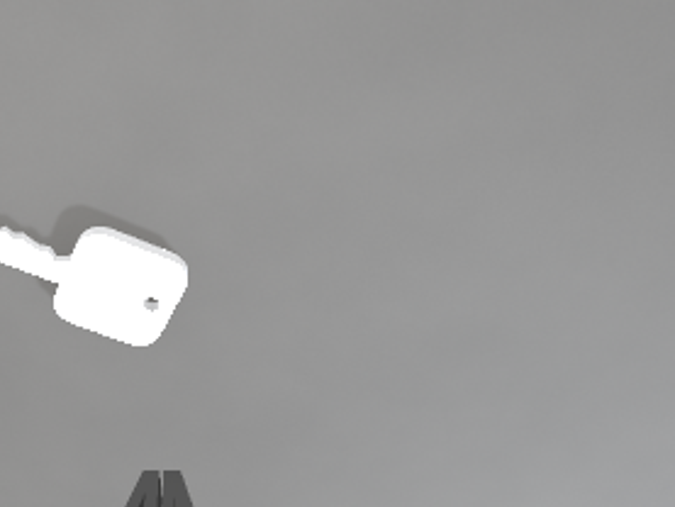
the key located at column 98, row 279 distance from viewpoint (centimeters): 17.0
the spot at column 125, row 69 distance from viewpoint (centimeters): 14.9
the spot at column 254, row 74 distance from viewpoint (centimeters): 15.3
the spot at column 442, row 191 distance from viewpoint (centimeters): 17.2
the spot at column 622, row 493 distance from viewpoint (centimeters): 22.9
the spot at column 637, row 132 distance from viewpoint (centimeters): 17.0
